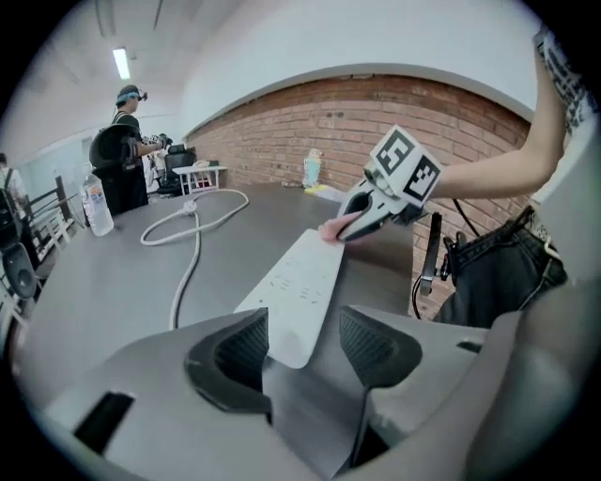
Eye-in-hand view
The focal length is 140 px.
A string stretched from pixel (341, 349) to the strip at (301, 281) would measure 3.7 in.
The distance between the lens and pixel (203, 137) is 76.6 in.
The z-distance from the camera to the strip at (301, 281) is 6.9 in.
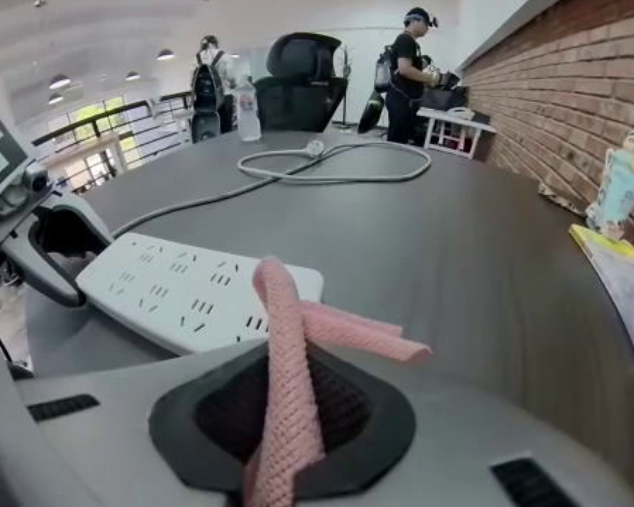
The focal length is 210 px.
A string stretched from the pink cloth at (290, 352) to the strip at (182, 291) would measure 3.9 in.
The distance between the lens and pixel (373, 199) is 12.0 in.
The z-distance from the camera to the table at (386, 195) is 12.5 in.
